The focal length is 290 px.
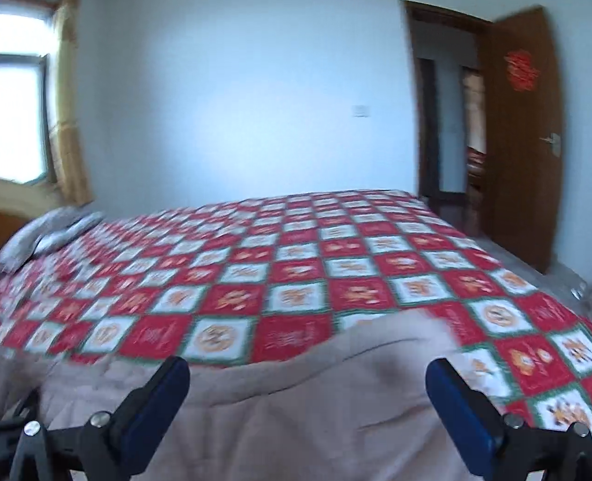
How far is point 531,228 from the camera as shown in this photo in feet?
5.274

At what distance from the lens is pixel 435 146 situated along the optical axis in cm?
346.4

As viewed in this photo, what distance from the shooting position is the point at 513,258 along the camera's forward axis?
1800mm

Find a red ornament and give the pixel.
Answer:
[520, 70]

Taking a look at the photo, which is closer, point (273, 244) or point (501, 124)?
point (273, 244)

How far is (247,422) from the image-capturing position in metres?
0.195

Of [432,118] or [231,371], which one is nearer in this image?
[231,371]

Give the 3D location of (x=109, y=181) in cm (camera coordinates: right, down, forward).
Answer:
(-161.8, -56.6, 205.9)

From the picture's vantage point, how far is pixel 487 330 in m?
0.289

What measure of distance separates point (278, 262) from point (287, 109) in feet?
5.639

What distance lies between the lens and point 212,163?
2060 mm

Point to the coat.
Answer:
[289, 424]

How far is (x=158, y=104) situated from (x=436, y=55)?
11.707ft

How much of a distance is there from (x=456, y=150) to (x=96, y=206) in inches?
170.08

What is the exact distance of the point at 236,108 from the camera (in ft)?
6.350

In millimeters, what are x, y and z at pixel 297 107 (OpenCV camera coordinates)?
(7, -987, 1940)

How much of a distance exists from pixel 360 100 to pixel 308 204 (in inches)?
52.05

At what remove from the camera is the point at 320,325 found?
0.353 metres

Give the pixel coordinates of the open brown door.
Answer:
(521, 137)

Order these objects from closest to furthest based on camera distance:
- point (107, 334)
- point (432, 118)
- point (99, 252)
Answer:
point (107, 334), point (99, 252), point (432, 118)
